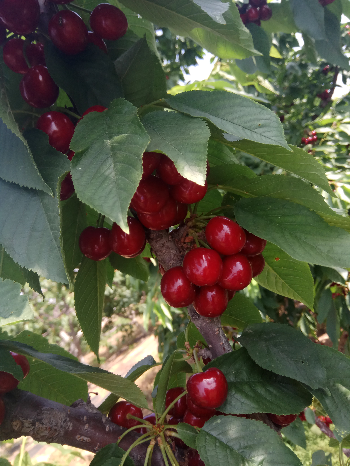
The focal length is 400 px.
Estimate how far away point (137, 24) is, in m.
0.347
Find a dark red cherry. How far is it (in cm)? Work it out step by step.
Location: (68, 32)
Opposite edges: (58, 11), (79, 52)
Size in pixels = sqrt((79 - 58)^2 + (52 - 11)^2) = 46 px
True size ≈ 2.9 cm
Distance from the camera = focal length * true size / size in pixels = 400 * 2.9 / 46 = 25.2 cm
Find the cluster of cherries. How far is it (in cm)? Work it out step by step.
Location: (214, 269)
Opposite edges: (171, 306), (253, 234)
Size in pixels = sqrt((253 - 171)^2 + (306 - 234)^2) = 109 px
True size ≈ 7.0 cm
Distance from the camera = focal length * true size / size in pixels = 400 * 7.0 / 109 = 25.7 cm
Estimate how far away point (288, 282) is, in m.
0.316
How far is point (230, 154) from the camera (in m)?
0.302
